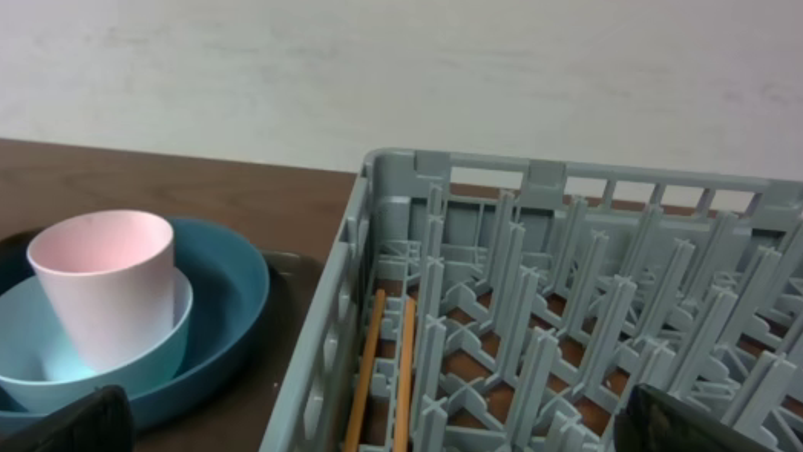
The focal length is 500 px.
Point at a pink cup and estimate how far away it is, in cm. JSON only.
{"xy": [101, 256], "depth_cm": 31.3}
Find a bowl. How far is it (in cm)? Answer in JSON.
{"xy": [23, 350], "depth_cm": 30.1}
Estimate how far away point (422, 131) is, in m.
0.583
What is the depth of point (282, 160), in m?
0.630
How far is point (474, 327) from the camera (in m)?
0.353
